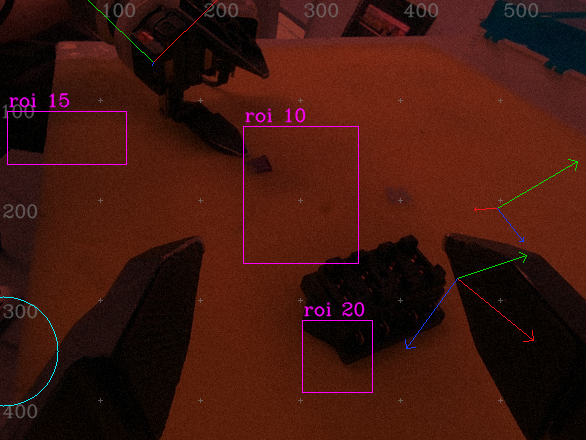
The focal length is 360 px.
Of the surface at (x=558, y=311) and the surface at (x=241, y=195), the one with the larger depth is the surface at (x=241, y=195).
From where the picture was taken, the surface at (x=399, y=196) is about 11.3 in away.
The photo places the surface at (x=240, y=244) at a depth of 8.9 in.
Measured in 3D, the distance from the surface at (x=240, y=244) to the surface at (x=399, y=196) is 5.3 in.
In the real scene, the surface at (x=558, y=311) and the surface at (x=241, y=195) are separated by 8.5 in, point to point.
